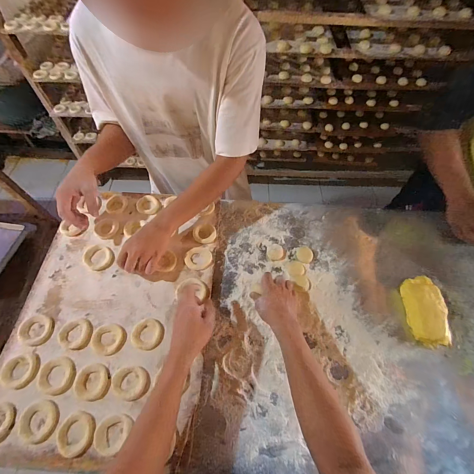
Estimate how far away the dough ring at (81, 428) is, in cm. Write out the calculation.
Endpoints: (76, 412), (76, 457)
Actual size ≈ 8.4 cm
Size in pixels = 457 − 412 = 45 px
Focal length ≈ 260 px
Distance from the camera = focal length × actual size ÷ size in pixels = 260 × 8.4 ÷ 45 = 48.5 cm
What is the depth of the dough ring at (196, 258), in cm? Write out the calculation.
Endpoints: (184, 259), (213, 259)
Actual size ≈ 7.3 cm
Size in pixels = 213 − 184 = 29 px
Distance from the camera = focal length × actual size ÷ size in pixels = 260 × 7.3 ÷ 29 = 65.4 cm
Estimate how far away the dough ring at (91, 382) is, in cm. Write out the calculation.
Endpoints: (92, 364), (92, 401)
Actual size ≈ 7.4 cm
Size in pixels = 401 − 364 = 37 px
Distance from the camera = focal length × actual size ÷ size in pixels = 260 × 7.4 ÷ 37 = 52.0 cm
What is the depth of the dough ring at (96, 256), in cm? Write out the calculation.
Endpoints: (82, 258), (115, 258)
Actual size ≈ 8.2 cm
Size in pixels = 115 − 82 = 33 px
Distance from the camera = focal length × actual size ÷ size in pixels = 260 × 8.2 ÷ 33 = 64.6 cm
